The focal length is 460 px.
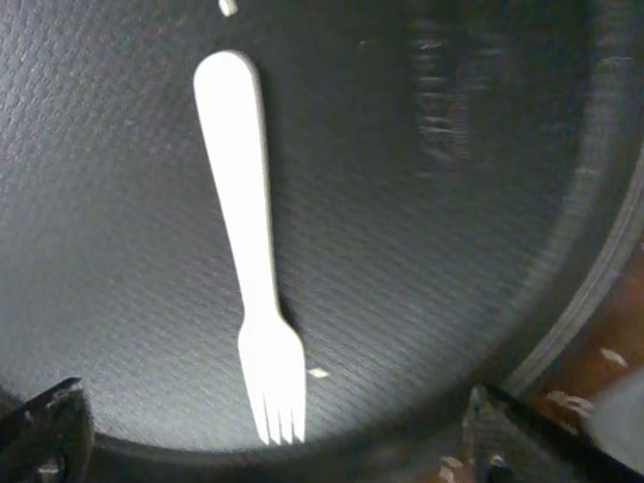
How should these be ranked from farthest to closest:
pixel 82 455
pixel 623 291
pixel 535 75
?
pixel 623 291 → pixel 535 75 → pixel 82 455

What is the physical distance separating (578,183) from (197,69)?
0.15 m

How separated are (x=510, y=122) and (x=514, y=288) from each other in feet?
0.21

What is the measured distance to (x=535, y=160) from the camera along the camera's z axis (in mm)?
178

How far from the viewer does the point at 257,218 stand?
0.18 metres

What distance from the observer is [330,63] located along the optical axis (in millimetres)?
168

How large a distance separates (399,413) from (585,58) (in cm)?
15.6

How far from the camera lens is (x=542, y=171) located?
0.18 m

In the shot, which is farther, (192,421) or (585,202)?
(192,421)

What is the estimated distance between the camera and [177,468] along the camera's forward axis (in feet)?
0.69

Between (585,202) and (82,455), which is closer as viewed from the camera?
(82,455)

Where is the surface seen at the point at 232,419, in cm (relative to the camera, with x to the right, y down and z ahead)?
(-4.1, 8.1, 20.5)

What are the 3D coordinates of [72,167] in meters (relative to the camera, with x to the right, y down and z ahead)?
(-0.101, -0.030, 0.174)

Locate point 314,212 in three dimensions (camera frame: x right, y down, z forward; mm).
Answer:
(-3, -11, 181)

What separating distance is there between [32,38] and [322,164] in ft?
0.40

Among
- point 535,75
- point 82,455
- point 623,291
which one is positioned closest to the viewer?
point 82,455

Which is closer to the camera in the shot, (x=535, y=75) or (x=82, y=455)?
(x=82, y=455)

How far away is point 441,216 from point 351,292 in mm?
46

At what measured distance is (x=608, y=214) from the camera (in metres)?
0.18

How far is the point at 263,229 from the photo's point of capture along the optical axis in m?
0.18

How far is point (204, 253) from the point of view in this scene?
184mm

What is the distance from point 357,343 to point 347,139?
0.08 meters

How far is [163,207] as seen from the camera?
0.588 ft
